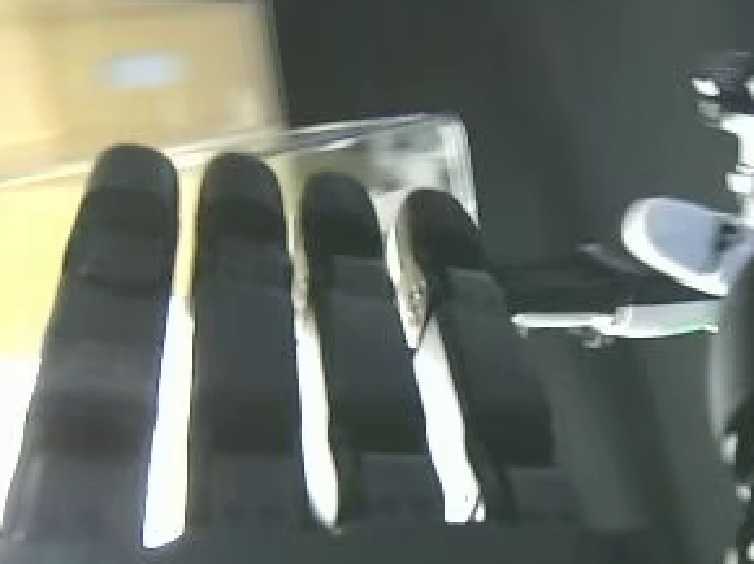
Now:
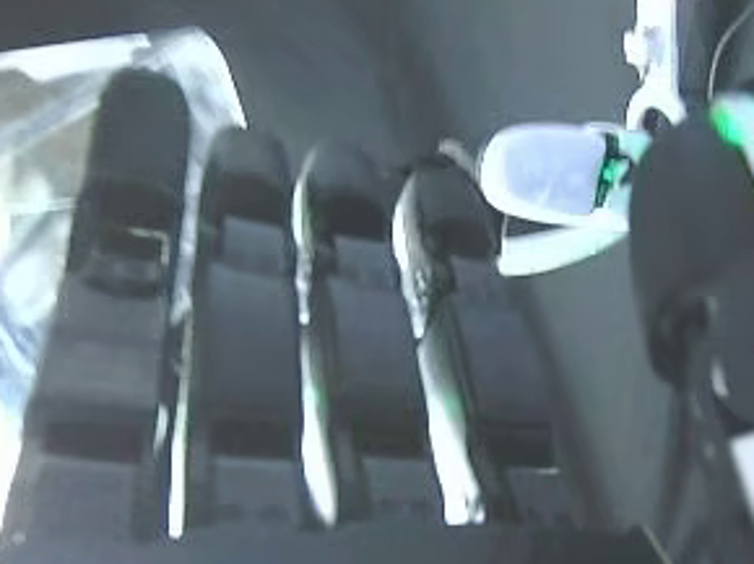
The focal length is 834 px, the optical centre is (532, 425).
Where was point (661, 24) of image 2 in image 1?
out of view
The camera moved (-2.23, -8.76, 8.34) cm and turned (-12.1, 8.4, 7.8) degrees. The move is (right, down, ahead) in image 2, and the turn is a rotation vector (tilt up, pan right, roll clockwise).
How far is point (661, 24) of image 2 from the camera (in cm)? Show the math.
Same point in image 1: out of view, so can't triangulate
Depth ≈ 37.1 cm
